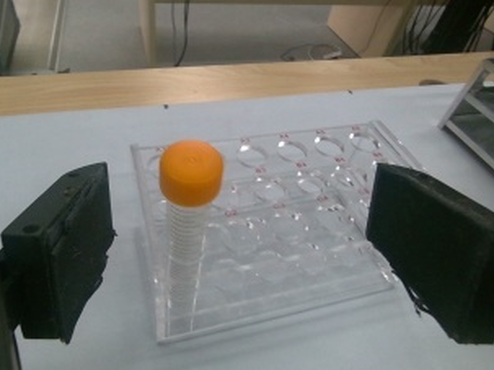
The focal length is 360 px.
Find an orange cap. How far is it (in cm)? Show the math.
Location: (189, 158)
Edge pixels: (191, 140), (191, 206)
Size in the image = 206 - 140 = 66 px
Real size ≈ 2.2 cm
Depth = focal length × real size / size in the image = 360 × 2.2 / 66 = 12.0 cm
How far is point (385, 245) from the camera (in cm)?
9.3
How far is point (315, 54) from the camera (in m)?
1.896
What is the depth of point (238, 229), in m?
0.160
